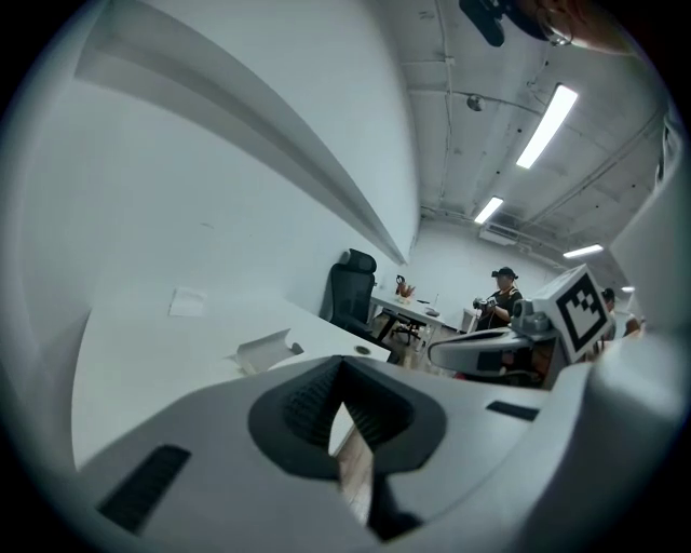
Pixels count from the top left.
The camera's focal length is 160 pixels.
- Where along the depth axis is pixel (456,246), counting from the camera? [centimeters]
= 408.5
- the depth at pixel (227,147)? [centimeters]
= 37.3
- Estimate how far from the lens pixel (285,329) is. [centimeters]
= 41.6
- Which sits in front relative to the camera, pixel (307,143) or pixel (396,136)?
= pixel (307,143)
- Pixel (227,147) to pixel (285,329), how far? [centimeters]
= 60.5
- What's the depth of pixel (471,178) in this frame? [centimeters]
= 236.2
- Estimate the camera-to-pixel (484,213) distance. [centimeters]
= 253.6
